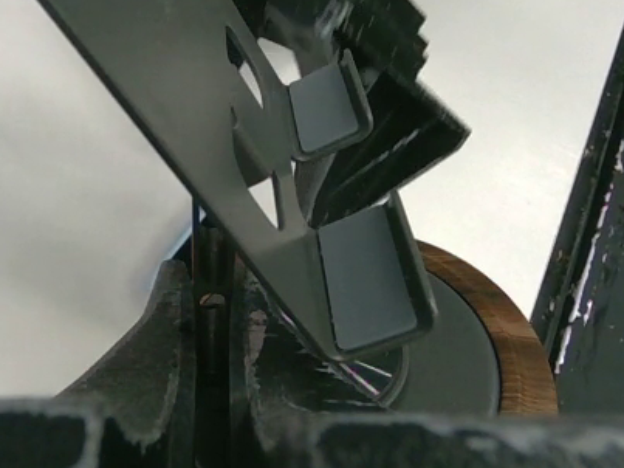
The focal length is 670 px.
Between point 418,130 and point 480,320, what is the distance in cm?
9.4

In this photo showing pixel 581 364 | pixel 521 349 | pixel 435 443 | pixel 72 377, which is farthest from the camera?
pixel 581 364

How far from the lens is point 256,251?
80 millimetres

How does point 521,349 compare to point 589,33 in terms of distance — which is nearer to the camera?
point 521,349

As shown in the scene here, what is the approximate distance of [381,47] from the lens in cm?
18.5

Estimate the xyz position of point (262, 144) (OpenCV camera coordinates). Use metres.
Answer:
(-0.008, -0.014, 0.101)

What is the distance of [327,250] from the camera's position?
0.347ft

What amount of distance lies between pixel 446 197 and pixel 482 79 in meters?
0.092

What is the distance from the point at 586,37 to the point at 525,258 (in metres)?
0.178

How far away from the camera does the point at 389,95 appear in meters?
0.215

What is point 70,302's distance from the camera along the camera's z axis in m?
0.351

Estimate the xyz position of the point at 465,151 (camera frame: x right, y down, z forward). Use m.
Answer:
(0.096, -0.053, 0.438)

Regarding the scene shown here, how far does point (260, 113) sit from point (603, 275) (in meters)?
0.376

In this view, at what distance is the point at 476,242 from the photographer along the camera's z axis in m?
0.421

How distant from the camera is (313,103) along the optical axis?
0.132 meters

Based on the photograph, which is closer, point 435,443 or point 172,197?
point 435,443

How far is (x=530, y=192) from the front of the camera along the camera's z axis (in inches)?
17.34

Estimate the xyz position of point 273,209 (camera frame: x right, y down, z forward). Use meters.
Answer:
(-0.006, -0.004, 0.100)

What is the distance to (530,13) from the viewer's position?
0.485 meters

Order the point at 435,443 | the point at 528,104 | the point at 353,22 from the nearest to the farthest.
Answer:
the point at 435,443
the point at 353,22
the point at 528,104

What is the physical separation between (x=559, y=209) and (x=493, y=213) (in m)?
0.046

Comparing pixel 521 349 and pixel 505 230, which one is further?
pixel 505 230

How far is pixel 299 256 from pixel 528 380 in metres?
0.074
